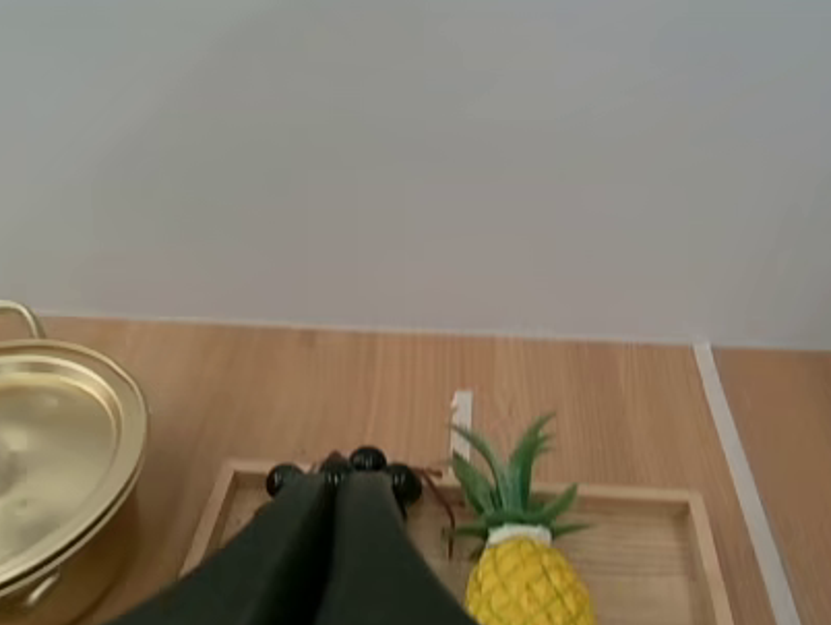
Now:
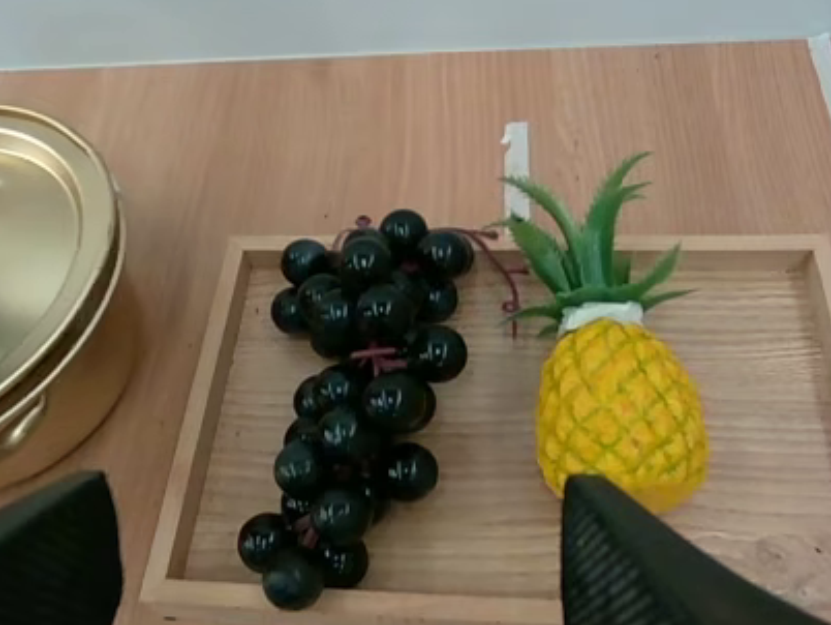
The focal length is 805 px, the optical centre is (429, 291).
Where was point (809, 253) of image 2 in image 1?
[686, 505]
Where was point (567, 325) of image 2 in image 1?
[490, 541]
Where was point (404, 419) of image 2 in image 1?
hidden
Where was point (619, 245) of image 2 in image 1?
[537, 486]
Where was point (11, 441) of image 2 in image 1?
[29, 602]
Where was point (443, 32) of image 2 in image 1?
[410, 317]
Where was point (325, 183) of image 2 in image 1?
[304, 426]
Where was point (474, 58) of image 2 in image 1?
[433, 340]
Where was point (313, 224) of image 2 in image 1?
[292, 455]
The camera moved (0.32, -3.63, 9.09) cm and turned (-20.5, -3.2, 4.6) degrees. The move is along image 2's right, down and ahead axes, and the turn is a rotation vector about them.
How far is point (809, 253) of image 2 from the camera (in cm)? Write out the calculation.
In image 1: (686, 505)
Lens distortion: small
With the camera's turn undone = (686, 505) rotated by (20.5, 3.2, -4.6) degrees = (734, 190)
Parallax in x = 734 - 809 = -75 px
Pixels from centre = 734 - 429 = 305 px
Depth = (focal length × move right - pixels from centre × move ahead) / parallax = (805 × 0.32 - 305 × 9.09) / (-75) = (257.6 - 2772.45) / (-75) = -2514.85 / (-75) = 33.5 cm
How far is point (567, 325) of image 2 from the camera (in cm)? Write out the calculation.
In image 1: (490, 541)
Lens distortion: small
With the camera's turn undone = (490, 541) rotated by (20.5, 3.2, -4.6) degrees = (540, 239)
Parallax in y = 239 - 325 = -86 px
Pixels from centre = 239 - 291 = -52 px
Depth = (focal length × move down - pixels from centre × move ahead) / parallax = (805 × (-3.63) - (-52) × 9.09) / (-86) = (-2922.15 - (-472.68)) / (-86) = -2449.47 / (-86) = 28.5 cm
